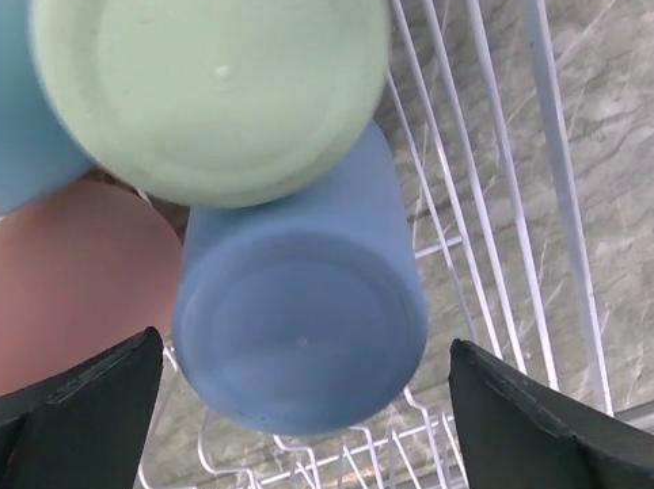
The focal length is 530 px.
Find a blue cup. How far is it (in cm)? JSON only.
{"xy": [299, 332], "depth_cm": 12.2}
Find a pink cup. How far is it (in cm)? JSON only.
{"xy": [73, 274], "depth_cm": 17.5}
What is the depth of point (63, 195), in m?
0.209
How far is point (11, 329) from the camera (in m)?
0.145
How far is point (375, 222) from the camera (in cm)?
12.3
